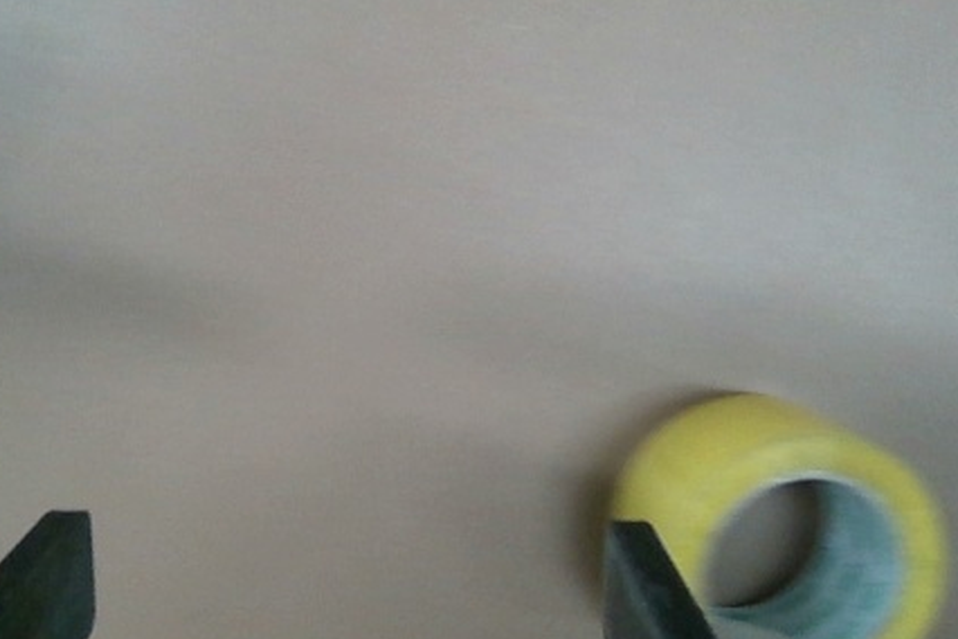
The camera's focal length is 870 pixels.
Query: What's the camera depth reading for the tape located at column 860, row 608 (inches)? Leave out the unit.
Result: 13.5
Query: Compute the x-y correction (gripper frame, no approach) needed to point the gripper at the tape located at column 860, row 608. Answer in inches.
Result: right: 7.5 / down: 4.0
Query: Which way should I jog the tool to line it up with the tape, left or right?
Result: right
